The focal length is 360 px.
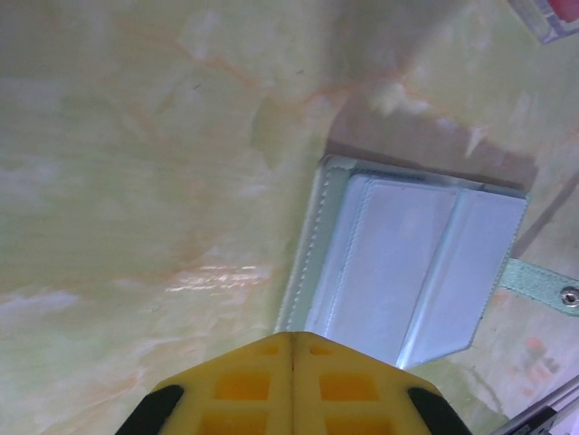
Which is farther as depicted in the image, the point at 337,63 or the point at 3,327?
the point at 337,63

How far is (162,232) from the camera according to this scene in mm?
96

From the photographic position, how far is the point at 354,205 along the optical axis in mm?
118

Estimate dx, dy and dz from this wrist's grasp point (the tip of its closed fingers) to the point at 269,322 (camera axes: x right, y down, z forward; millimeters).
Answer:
(-9, 8, 34)

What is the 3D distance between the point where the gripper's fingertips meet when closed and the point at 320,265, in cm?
3.3

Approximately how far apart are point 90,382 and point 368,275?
0.318 ft

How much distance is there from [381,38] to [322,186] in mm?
51

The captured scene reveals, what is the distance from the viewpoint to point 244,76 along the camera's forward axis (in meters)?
0.094

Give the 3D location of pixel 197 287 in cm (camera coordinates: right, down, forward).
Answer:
(-2.8, 2.1, 10.8)

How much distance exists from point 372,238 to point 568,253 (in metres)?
0.256

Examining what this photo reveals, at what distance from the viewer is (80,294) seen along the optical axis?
90mm

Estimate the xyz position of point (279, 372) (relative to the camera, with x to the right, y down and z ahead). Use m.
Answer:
(-0.002, 0.030, 0.069)

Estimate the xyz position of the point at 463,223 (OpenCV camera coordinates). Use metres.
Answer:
(0.080, 0.003, 0.163)

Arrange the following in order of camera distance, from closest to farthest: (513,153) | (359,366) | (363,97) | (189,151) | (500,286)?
(359,366)
(189,151)
(363,97)
(513,153)
(500,286)

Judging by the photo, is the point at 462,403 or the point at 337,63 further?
the point at 462,403

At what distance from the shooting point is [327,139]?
116mm

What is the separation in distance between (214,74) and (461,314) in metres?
0.181

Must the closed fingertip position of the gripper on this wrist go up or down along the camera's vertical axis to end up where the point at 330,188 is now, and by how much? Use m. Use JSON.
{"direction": "up", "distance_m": 0.039}

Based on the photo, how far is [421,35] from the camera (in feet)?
0.405

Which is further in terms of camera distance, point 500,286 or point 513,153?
point 500,286

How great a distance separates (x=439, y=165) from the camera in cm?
15.4

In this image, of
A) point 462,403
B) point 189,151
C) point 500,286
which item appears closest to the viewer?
point 189,151

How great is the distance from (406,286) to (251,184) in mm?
88

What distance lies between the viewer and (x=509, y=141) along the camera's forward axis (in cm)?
18.0

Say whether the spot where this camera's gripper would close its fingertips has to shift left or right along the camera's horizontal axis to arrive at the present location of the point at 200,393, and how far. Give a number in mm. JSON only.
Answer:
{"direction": "left", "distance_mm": 17}

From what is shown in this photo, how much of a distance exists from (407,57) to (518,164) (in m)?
0.112

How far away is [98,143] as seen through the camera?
0.266 ft
